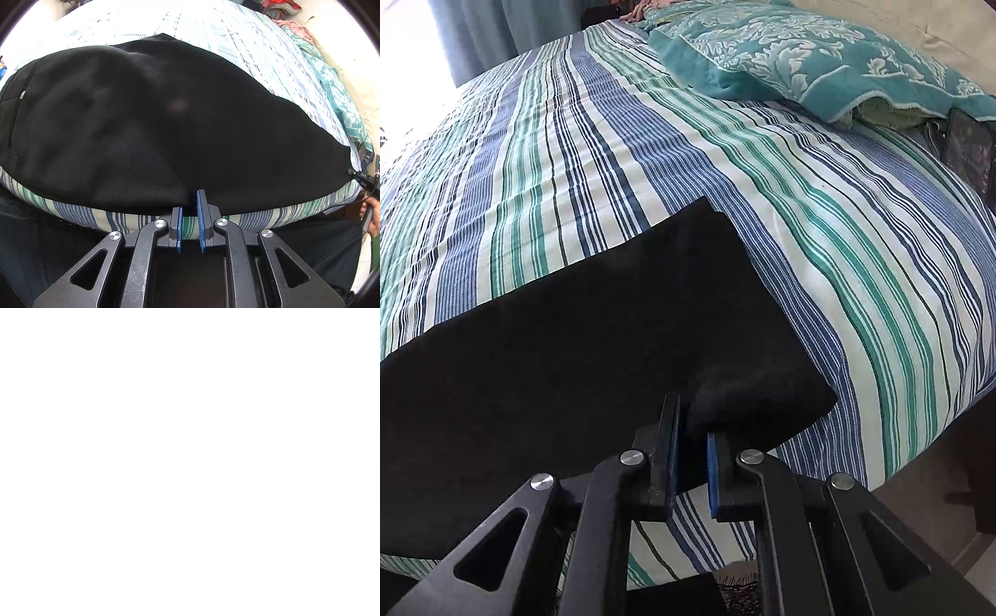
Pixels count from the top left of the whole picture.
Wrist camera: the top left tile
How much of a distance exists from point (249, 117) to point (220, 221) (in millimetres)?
143

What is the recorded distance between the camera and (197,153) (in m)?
0.143

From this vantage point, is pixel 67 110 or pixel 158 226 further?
pixel 67 110

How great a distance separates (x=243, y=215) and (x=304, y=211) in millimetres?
156

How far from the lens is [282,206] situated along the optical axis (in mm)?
164

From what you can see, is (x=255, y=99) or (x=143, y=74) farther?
(x=255, y=99)

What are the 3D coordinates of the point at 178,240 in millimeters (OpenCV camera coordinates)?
(-5, 46, 72)

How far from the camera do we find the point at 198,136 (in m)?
0.147

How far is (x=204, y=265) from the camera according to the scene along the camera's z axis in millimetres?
136

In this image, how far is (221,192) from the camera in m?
0.141

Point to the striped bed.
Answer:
[214,28]

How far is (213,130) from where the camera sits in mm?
154

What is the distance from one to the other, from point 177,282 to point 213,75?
0.264 m

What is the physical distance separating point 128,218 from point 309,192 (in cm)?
26.8

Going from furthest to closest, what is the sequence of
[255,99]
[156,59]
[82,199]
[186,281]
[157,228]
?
1. [255,99]
2. [156,59]
3. [186,281]
4. [82,199]
5. [157,228]

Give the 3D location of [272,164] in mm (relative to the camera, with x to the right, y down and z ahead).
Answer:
(111, 9, 168)

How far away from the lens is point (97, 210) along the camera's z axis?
10.6cm

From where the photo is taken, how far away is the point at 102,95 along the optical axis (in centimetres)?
12.5
